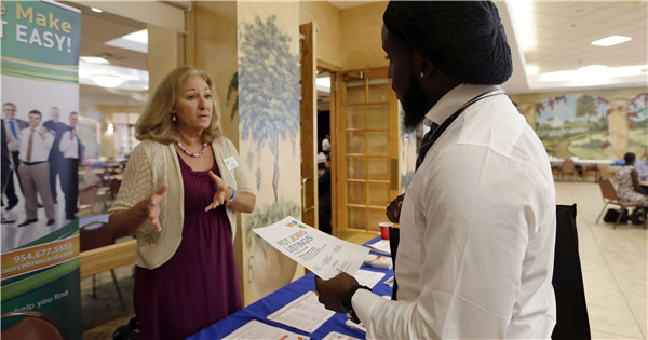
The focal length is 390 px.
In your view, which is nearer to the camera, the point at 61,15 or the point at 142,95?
the point at 61,15

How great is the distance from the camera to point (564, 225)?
1343mm

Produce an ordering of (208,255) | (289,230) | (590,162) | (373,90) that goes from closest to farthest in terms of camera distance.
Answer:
(289,230) < (208,255) < (373,90) < (590,162)

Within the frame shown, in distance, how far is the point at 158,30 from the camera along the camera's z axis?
2.95 meters

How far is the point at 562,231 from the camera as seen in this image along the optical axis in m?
1.34

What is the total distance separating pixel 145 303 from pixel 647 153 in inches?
717

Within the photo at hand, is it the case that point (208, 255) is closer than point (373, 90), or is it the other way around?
point (208, 255)

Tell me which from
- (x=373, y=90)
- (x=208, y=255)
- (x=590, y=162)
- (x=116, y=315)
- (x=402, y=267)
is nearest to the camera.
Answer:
(x=402, y=267)

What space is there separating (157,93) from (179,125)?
190mm

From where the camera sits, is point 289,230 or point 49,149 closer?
point 289,230

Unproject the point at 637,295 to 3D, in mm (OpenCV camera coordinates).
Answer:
(3241, 1294, 3992)

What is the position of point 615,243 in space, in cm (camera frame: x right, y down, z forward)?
(451, 114, 599)

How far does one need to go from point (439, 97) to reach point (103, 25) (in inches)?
110

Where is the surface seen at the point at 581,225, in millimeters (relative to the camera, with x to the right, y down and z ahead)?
(4871, 1042, 7309)

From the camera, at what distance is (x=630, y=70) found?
42.8ft

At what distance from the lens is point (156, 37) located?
298 centimetres

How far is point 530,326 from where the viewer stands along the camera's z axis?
0.71 m

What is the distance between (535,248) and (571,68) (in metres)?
14.0

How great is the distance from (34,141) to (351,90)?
4333mm

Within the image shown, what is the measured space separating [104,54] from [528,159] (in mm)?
3445

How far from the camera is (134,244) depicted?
317 centimetres

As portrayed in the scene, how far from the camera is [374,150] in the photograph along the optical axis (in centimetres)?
554

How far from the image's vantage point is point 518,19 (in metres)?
6.80
